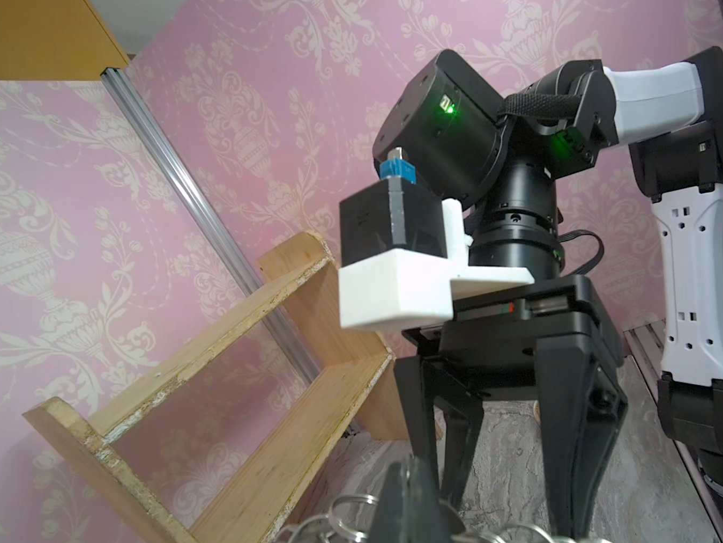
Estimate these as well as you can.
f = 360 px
1. Length of the straight line joining point (27, 240) and point (147, 178)?
(A) 37.8 centimetres (B) 16.6 centimetres (C) 11.0 centimetres (D) 25.1 centimetres
(D) 25.1 centimetres
2. Length of the straight line joining point (601, 76) and point (433, 460)?
(A) 57.6 centimetres (B) 24.2 centimetres (C) 37.3 centimetres
(B) 24.2 centimetres
3. Length of the straight line joining point (669, 401) and point (119, 301)?
(A) 84.5 centimetres (B) 22.4 centimetres (C) 164.1 centimetres (D) 43.5 centimetres
(A) 84.5 centimetres
4. Looking at this photo, is point (27, 240) or point (601, 76) farther from where the picture was taken?
(A) point (27, 240) (B) point (601, 76)
(A) point (27, 240)
